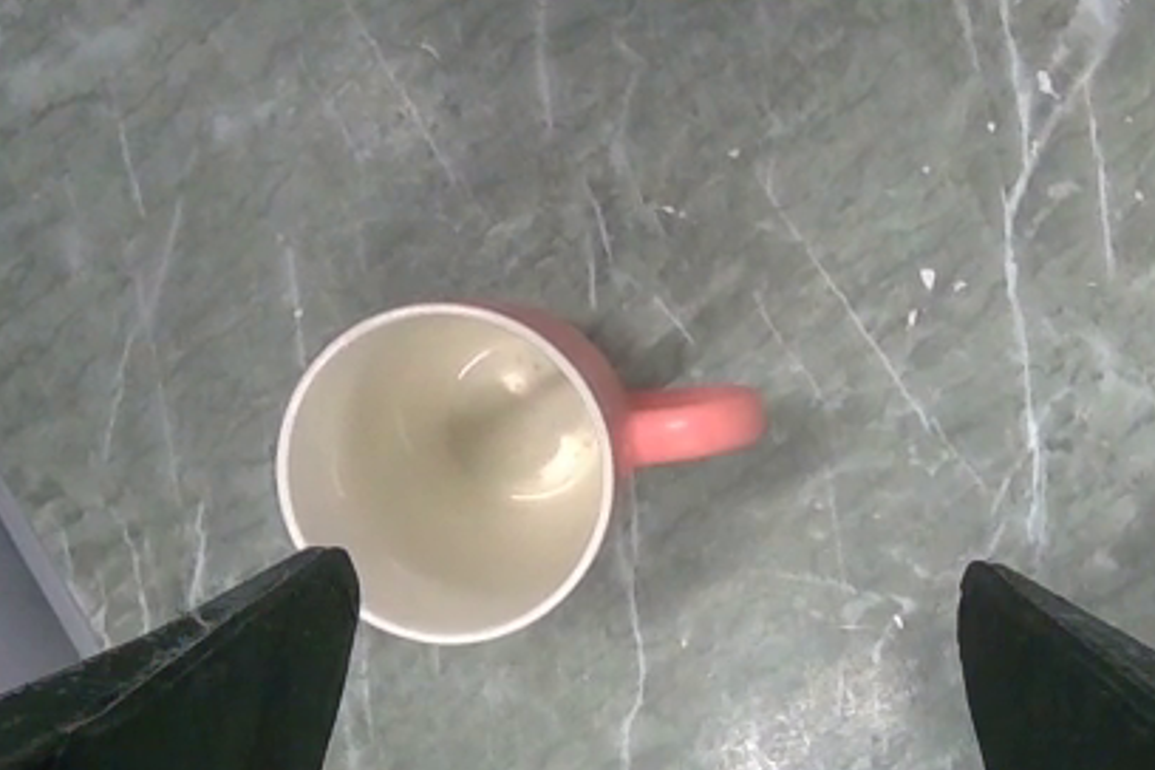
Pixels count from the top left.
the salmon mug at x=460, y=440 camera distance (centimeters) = 36.7
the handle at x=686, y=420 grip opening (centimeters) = 1.7
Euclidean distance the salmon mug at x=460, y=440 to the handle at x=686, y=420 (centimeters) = 12.2
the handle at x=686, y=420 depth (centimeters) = 26.9
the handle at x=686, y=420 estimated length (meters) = 0.036
